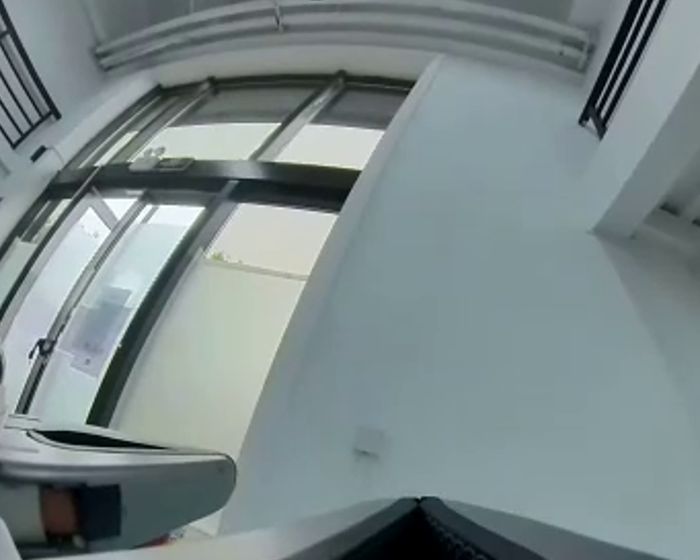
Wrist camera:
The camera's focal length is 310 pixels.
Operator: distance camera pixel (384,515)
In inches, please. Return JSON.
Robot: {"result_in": 3}
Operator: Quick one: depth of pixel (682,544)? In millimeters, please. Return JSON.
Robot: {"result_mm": 381}
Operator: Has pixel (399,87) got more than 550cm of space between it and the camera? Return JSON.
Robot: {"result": false}
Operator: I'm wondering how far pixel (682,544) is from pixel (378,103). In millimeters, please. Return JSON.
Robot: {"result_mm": 3589}
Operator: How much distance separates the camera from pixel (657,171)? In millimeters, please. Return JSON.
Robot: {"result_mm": 841}
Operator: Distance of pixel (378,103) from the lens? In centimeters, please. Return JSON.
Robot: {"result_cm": 283}
